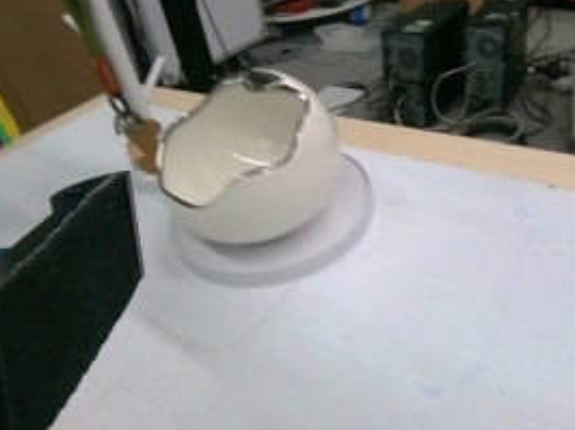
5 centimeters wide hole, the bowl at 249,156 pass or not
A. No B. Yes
A
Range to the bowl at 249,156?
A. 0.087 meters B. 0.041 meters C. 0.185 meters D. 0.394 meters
D
